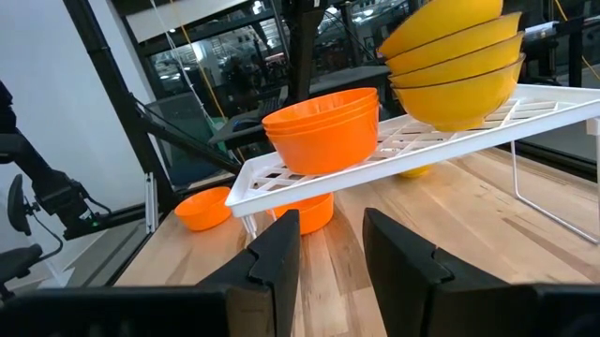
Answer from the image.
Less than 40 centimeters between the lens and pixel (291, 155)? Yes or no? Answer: Yes.
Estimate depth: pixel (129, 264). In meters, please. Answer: ~0.57 meters.
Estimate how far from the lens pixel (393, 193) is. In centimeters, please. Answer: ~52 centimeters.
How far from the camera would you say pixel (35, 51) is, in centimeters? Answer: ~215 centimeters.
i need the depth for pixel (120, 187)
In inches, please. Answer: ~102 inches.
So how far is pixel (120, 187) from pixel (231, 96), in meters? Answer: ~1.40 meters.
